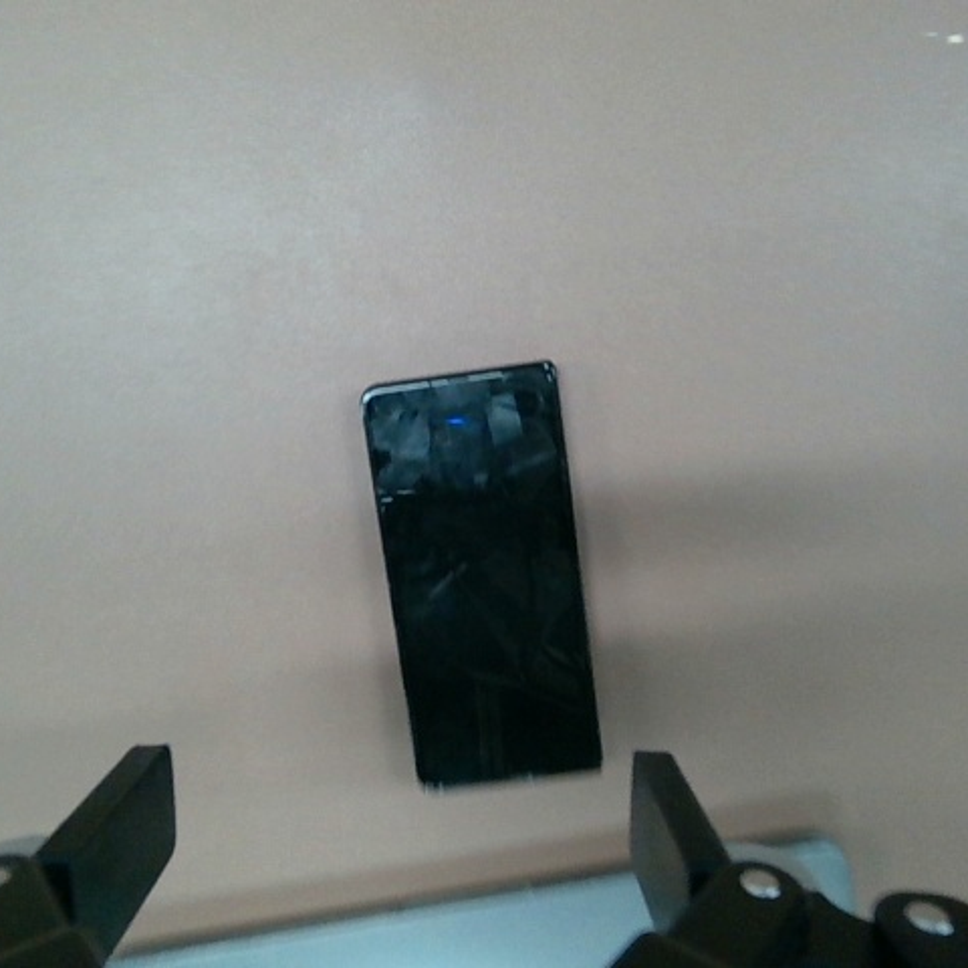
The end effector reaches the slab with its fingertips after moving 1.9 centimeters right, 1.4 centimeters up and 12.3 centimeters forward.
